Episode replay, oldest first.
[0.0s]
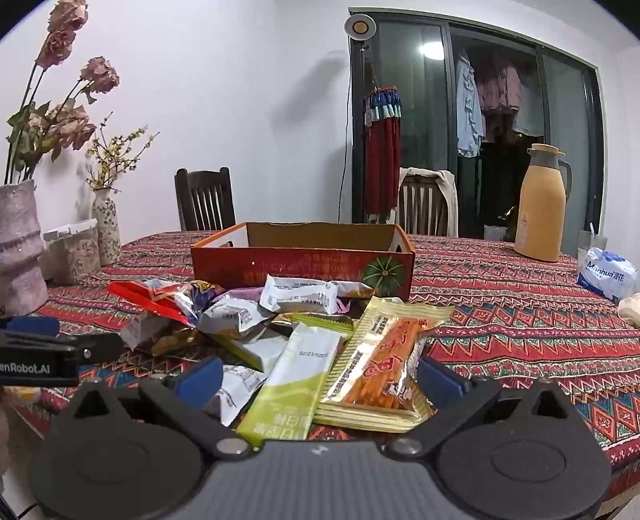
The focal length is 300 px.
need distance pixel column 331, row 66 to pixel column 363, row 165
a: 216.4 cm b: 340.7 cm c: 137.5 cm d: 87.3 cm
d

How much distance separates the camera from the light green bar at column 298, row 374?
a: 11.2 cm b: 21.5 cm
b

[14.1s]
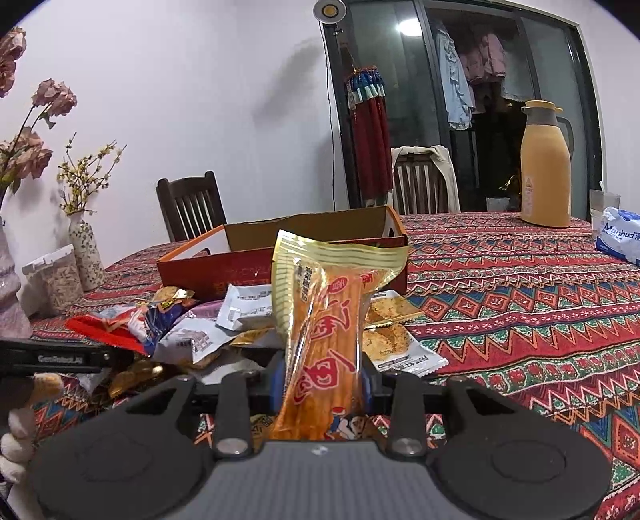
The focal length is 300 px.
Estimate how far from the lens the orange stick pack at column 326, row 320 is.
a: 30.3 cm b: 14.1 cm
b

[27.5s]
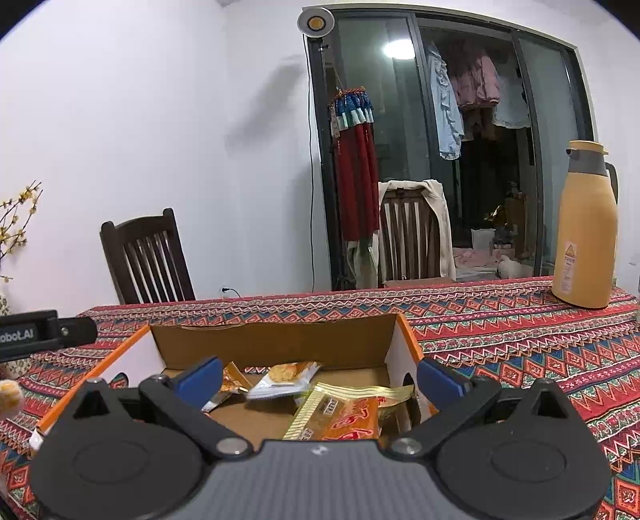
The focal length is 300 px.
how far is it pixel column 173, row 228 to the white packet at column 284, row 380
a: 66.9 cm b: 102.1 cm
b

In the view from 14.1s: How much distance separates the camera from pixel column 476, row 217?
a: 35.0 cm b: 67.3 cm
b

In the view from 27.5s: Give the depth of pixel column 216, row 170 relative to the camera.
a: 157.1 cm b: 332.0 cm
a

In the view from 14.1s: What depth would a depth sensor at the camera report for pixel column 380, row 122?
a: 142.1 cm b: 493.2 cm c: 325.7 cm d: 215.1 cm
a

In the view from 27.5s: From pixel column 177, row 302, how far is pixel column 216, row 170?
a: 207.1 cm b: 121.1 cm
b

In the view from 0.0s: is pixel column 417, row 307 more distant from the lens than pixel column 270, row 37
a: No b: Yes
a

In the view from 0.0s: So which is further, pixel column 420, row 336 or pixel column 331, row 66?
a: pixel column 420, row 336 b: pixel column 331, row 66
b

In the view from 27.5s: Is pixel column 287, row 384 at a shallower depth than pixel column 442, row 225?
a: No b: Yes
b

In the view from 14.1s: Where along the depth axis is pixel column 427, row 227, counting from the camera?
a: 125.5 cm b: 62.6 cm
b

